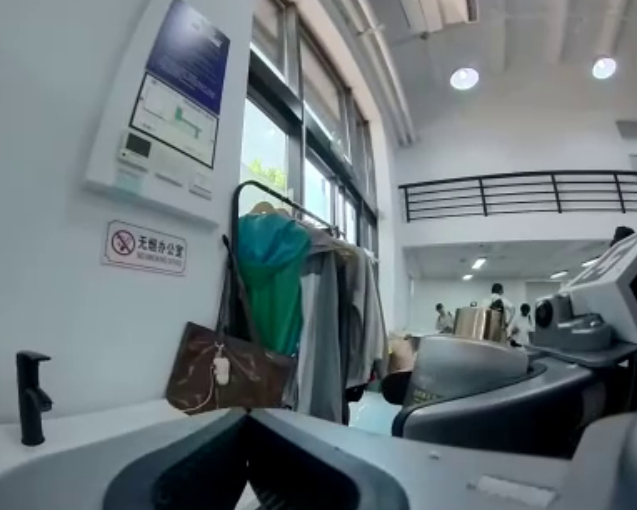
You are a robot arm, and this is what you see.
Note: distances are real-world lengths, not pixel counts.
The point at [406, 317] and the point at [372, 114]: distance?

Looks like 359.1 centimeters.

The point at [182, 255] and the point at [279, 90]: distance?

Looks like 159.1 centimeters.

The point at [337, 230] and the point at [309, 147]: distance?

Looks like 126.6 centimeters.

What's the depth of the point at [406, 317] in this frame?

Roughly 454.5 centimeters.

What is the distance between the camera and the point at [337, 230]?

129.2 centimeters or so.

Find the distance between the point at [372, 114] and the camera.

Looks like 439.4 centimeters.

